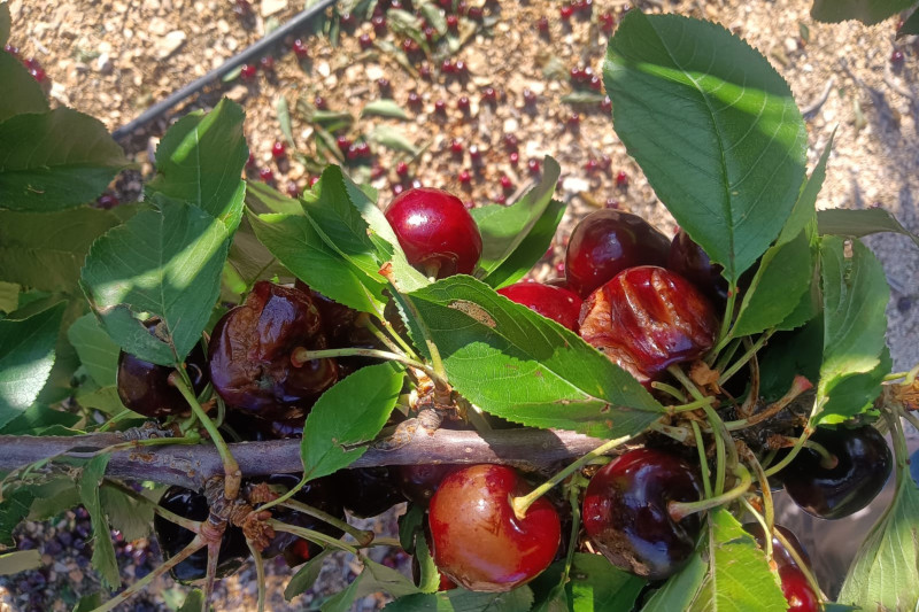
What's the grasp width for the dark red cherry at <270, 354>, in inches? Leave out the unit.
1.1

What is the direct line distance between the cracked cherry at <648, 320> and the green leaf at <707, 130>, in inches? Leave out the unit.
1.5

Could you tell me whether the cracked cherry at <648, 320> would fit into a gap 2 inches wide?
yes

